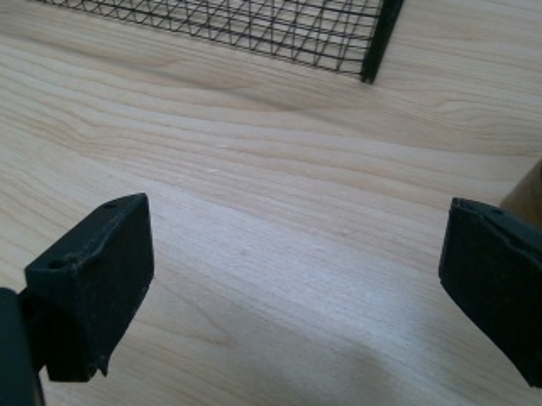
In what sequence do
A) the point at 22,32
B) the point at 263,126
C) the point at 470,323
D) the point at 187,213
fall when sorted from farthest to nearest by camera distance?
the point at 22,32, the point at 263,126, the point at 187,213, the point at 470,323

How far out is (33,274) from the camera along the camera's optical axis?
6.0cm

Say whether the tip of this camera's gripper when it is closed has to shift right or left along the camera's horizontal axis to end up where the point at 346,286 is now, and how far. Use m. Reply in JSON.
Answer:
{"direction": "right", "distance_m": 0.021}

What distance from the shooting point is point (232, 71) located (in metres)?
0.210

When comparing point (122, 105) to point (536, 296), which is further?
point (122, 105)

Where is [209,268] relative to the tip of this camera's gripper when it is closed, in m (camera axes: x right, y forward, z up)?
(-0.031, 0.028, -0.016)

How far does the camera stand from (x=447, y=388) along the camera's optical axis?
11.8 centimetres

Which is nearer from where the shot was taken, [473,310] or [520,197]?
[473,310]

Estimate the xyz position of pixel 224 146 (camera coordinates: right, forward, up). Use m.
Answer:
(-0.022, 0.176, 0.027)

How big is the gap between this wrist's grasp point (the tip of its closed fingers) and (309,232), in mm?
40

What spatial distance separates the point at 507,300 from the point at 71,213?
6.03 inches

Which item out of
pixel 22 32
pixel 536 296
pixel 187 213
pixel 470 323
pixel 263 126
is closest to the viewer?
pixel 536 296

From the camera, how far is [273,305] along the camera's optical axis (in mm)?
133

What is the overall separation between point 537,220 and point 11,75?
26.4cm

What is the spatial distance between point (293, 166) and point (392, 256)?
5.9cm

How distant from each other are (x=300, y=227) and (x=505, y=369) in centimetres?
8.5

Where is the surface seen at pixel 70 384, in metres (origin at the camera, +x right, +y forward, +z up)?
(-0.065, 0.116, -0.059)

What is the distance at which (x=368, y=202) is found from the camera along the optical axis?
161 mm

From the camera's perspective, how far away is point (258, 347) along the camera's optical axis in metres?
0.124

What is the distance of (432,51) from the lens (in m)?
0.227

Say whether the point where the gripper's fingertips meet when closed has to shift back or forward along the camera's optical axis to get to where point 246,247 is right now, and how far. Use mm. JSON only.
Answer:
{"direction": "forward", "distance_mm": 34}

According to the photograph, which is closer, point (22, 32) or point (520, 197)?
point (520, 197)

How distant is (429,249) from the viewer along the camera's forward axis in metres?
0.148

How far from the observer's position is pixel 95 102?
0.628 ft

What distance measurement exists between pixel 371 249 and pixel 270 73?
0.119 m

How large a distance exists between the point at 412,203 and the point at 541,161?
0.157 ft

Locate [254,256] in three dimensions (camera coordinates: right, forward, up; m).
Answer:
(-0.006, 0.144, -0.021)
